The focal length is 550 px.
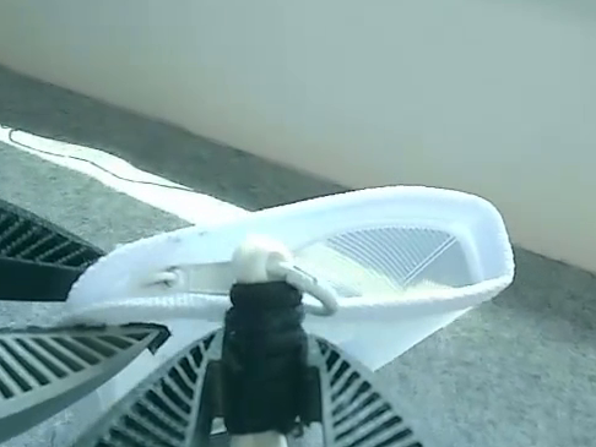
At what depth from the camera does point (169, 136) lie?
1.916 feet

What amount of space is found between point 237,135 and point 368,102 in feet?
0.49

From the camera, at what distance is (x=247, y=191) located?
0.52 m

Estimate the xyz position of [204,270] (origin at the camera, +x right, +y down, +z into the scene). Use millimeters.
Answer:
(-24, 12, 141)

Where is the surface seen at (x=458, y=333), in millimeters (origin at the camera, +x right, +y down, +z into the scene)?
(118, 82, 406)

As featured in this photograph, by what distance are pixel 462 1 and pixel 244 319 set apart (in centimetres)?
40.1

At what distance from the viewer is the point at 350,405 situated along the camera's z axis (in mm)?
99

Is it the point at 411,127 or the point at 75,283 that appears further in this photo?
the point at 411,127

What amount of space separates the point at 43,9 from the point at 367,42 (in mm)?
365

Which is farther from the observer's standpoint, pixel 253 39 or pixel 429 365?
pixel 253 39

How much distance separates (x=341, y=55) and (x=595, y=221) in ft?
0.86

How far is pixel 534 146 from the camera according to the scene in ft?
1.53

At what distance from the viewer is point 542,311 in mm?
442

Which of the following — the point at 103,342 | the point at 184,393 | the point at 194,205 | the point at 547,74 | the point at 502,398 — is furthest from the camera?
the point at 194,205

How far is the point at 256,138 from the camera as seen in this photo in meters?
0.58

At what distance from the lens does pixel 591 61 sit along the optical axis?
420mm

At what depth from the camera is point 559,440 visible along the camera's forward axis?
342mm

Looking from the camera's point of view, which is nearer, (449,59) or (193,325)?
(193,325)

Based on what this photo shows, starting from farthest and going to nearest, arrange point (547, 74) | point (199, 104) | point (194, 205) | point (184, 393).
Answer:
point (199, 104), point (194, 205), point (547, 74), point (184, 393)

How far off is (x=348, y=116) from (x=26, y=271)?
1.385 feet

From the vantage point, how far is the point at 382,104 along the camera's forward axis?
0.51 metres

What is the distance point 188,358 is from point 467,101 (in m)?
0.41

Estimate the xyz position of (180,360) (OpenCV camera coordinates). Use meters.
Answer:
(-0.024, 0.028, 0.113)
